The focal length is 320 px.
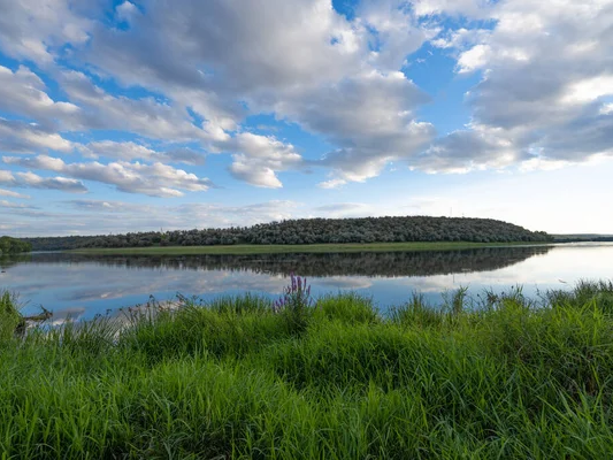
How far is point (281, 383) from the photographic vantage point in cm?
383

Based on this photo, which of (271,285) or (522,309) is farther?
(271,285)

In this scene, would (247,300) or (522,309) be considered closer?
(522,309)

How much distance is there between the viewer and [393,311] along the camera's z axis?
8.43m

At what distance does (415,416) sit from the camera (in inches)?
125

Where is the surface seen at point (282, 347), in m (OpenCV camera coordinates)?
(-0.40, 1.99, 5.45)

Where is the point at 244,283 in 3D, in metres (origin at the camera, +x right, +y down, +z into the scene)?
(-4.06, 3.56, 21.34)

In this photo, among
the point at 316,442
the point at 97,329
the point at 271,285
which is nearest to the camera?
the point at 316,442

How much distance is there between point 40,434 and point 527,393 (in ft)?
15.2

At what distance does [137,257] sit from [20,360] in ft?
230

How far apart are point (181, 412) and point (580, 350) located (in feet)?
14.4

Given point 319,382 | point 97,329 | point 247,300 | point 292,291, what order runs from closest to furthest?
point 319,382 → point 97,329 → point 292,291 → point 247,300

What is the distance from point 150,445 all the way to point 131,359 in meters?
3.01

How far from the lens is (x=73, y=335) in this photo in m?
5.92

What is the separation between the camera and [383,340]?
5.11 m

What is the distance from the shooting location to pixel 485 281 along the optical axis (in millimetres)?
20391

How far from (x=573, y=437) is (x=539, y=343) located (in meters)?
1.36

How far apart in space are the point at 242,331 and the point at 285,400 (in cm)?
347

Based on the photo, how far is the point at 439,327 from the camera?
662 centimetres

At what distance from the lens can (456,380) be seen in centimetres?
366

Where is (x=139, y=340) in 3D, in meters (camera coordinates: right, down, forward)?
(-3.42, 2.30, 6.71)

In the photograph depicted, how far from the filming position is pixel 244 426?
2989 millimetres

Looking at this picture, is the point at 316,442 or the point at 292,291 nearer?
the point at 316,442
